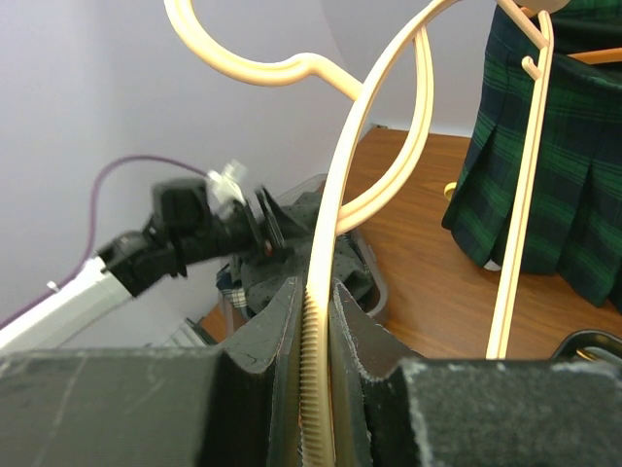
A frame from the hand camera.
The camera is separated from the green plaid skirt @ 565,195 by 17.8 inches.
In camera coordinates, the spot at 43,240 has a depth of 26.8 inches.
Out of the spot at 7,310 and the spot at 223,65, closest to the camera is the spot at 223,65.
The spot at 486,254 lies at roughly 23.2 inches from the camera.
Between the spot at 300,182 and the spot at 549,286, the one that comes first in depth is the spot at 549,286.
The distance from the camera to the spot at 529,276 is 23.8 inches.
